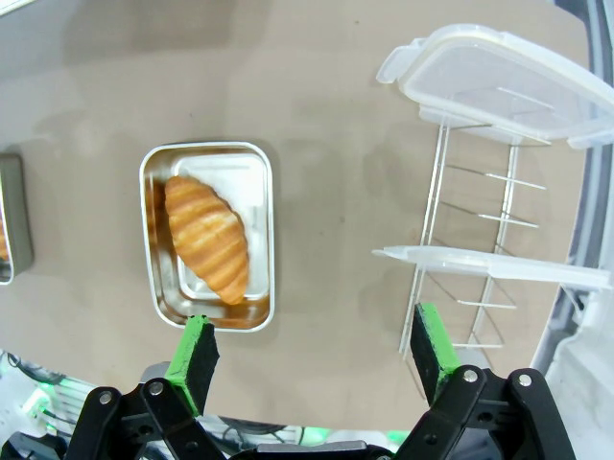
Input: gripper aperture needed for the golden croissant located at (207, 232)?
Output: 6.9 cm.
